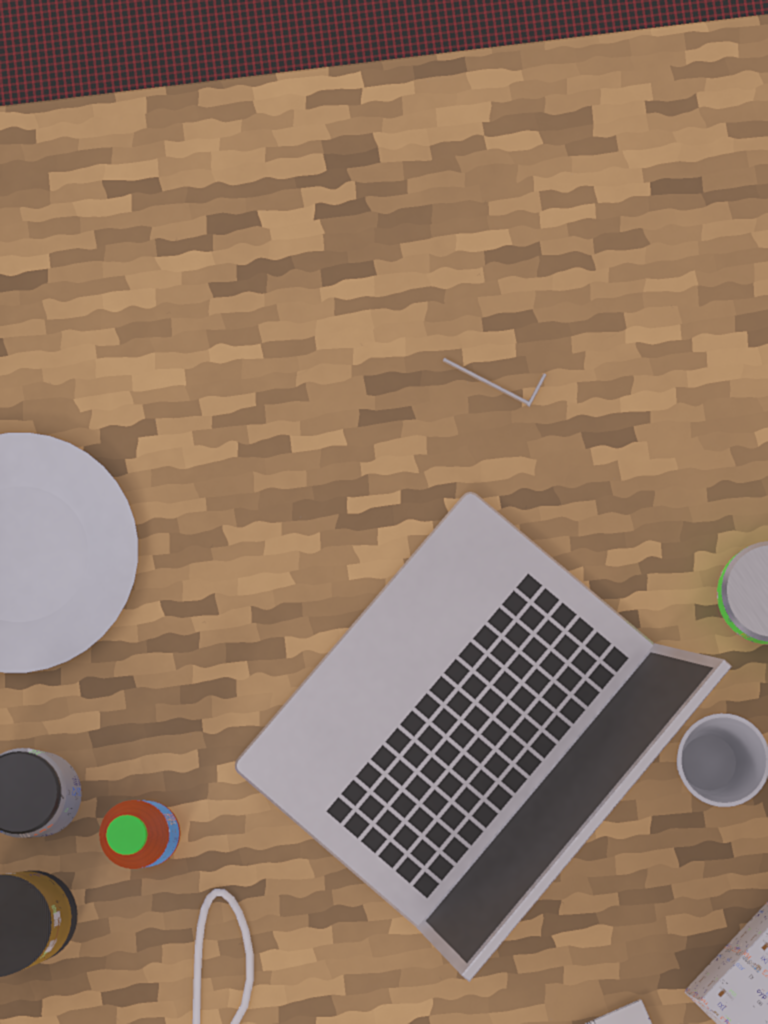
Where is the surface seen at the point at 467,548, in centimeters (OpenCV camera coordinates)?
(7.1, 3.1, 193.9)

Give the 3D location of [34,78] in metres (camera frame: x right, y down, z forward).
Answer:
(-0.429, -0.532, 2.801)

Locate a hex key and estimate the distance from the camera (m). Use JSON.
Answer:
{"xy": [498, 387], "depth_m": 1.966}

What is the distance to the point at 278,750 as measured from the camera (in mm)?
1916

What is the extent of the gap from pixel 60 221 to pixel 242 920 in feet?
2.04

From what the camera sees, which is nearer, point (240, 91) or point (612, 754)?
point (612, 754)

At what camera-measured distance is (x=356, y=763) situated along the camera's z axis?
1.92m

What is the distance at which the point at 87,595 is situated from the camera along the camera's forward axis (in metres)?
1.94

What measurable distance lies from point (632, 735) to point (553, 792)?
3.94 inches

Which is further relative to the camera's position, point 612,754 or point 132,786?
point 132,786

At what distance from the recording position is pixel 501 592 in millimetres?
1934

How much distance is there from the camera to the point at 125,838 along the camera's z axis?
1754mm

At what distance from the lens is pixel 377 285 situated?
6.502 feet

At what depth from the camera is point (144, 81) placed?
9.187 ft

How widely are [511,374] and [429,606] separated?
0.21 m

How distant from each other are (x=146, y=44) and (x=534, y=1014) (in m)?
1.41

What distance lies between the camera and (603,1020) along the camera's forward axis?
1887 millimetres

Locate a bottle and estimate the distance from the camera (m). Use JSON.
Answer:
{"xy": [139, 834], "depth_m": 1.754}

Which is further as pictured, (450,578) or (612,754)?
(450,578)
